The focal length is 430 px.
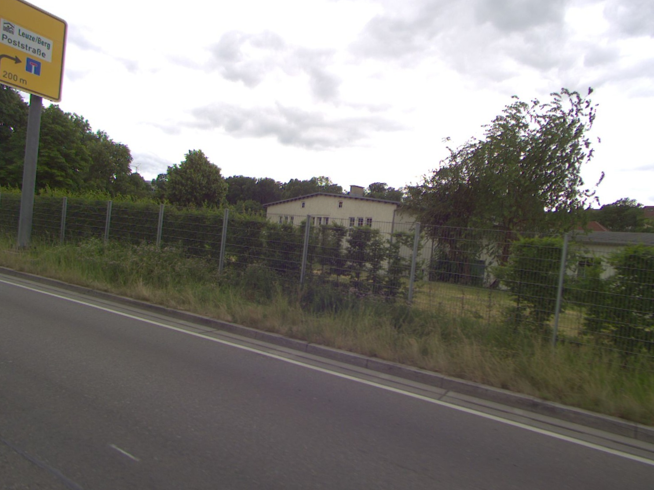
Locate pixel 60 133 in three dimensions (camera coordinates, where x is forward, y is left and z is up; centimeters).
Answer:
(3522, 2138, 861)

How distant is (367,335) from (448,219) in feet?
69.2

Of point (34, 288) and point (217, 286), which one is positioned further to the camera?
point (34, 288)

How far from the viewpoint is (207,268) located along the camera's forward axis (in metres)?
10.9

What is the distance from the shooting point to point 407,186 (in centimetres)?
3000

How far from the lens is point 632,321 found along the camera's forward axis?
7.31m

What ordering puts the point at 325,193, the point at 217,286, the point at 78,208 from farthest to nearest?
the point at 325,193, the point at 78,208, the point at 217,286

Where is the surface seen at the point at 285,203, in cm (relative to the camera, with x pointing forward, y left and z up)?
(4797, 453, 442)

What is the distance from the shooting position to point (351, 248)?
1028 cm

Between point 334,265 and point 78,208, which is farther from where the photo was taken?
point 78,208

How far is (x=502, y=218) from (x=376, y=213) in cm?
1121

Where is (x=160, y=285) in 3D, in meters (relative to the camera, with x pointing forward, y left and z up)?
(10.16, 3.90, -0.93)

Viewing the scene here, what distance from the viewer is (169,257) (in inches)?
448

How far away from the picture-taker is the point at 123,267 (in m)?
10.7

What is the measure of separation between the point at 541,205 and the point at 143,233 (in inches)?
877

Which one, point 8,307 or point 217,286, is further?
point 217,286

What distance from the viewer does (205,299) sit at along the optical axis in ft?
29.6

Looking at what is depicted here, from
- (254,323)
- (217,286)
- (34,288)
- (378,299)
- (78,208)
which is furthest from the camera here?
(78,208)

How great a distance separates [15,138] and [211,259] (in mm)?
34290

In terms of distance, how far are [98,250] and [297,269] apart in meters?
6.01

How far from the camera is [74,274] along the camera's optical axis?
33.0 feet

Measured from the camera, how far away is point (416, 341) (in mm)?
6433

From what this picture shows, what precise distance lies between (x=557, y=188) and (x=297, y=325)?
69.0ft
